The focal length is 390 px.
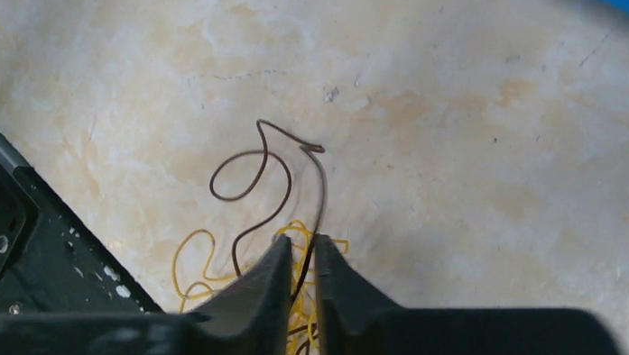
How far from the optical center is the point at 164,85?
0.252m

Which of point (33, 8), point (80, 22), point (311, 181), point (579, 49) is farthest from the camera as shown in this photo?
point (33, 8)

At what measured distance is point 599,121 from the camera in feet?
0.521

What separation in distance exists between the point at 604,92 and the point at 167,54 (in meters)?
0.238

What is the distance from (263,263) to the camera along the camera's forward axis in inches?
4.30

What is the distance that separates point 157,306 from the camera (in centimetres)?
24.2

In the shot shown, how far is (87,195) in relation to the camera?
273 millimetres

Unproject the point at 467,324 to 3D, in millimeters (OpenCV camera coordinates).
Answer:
(13, 12, 33)

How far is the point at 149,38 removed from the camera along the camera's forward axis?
0.260 m

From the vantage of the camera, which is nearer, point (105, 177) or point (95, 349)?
point (95, 349)

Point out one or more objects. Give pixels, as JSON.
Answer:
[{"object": "yellow cables", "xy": [189, 261]}, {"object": "dark cable", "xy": [265, 155]}]

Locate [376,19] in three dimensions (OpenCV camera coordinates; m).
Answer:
(0.032, -0.080, 0.199)

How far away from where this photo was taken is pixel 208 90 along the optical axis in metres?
0.238

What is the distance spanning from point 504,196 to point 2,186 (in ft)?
1.126

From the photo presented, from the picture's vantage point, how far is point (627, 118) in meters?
0.155

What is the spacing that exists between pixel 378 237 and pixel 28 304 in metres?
0.263

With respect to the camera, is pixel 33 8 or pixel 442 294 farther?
pixel 33 8

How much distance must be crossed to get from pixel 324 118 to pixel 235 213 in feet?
0.245
